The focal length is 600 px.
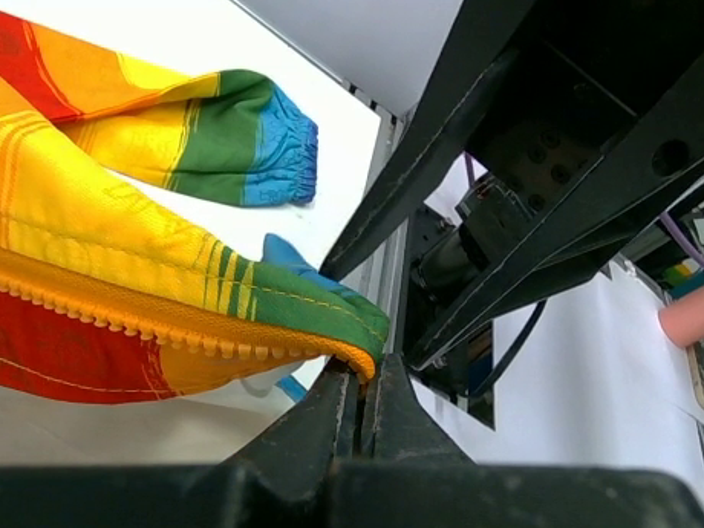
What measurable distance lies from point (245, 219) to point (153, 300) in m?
0.319

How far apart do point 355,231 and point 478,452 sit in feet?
1.134

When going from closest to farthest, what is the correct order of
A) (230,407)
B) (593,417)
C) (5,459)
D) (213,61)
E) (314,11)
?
(5,459) → (230,407) → (213,61) → (593,417) → (314,11)

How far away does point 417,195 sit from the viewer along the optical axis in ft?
0.554

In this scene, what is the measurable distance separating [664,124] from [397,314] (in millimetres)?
354

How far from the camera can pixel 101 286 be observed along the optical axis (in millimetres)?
130

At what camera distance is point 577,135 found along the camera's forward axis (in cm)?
17.2

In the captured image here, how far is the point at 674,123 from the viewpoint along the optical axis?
0.130 metres

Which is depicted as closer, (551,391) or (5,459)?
(5,459)

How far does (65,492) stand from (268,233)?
384 mm

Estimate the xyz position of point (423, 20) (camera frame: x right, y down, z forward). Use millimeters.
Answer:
(77, -260, 652)

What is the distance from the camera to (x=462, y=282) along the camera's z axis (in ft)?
1.594

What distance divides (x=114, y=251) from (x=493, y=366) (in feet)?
1.488

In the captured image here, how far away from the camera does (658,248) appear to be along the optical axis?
1123 mm

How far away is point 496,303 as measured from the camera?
0.550ft

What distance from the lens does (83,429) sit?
29.0cm

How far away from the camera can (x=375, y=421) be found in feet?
0.316

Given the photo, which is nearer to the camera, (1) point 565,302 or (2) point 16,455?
(2) point 16,455

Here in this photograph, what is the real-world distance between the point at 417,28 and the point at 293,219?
0.310 meters

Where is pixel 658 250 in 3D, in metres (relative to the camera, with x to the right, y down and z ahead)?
(0.597, -0.027, 1.131)

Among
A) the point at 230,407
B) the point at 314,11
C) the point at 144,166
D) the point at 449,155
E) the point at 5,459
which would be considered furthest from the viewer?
the point at 314,11

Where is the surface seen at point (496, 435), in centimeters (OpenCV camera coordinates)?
(12.0, 14.2, 48.3)

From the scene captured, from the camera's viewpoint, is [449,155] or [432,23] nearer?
[449,155]
